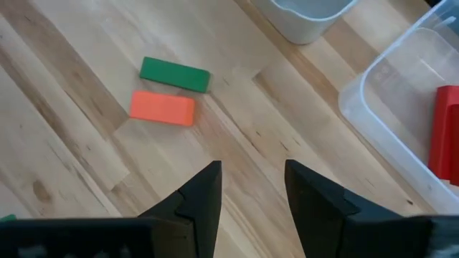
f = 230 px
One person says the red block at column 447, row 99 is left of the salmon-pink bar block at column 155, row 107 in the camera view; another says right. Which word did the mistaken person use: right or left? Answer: left
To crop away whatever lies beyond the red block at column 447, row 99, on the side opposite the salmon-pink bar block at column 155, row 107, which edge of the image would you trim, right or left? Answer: right
